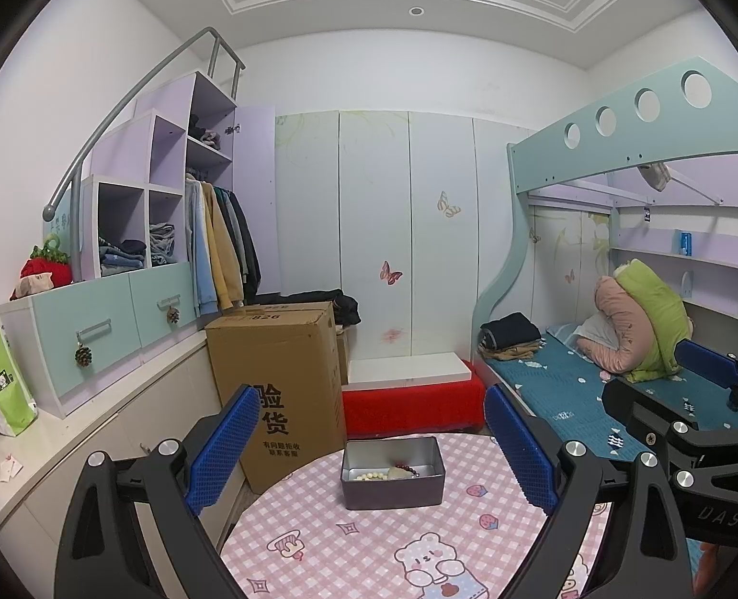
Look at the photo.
- The surface at 599,179 — depth in feet? Number only.
= 4.9
- Please report the distance between the lens and the surface at 588,311. Give it in feet. Number only.
= 5.7
- Which is further off, the surface at 409,278 or the surface at 307,549?
= surface at 409,278
- Find the depth of the surface at 263,202. Give it in feet. Number only.
= 5.0
- Need the camera-distance difference: the surface at 538,270 minus the surface at 454,401. Give it in feet. Number only.
= 0.8
- distance from the surface at 263,202 to the surface at 307,549 in feet? Number only.
= 5.2
- Distance of the surface at 599,179 relative to the surface at 588,311 in feet? Number only.
= 3.2
- If you measured straight from the surface at 454,401 to the surface at 409,278 with a ruler, what would you get in feet? Number only.
= 2.4
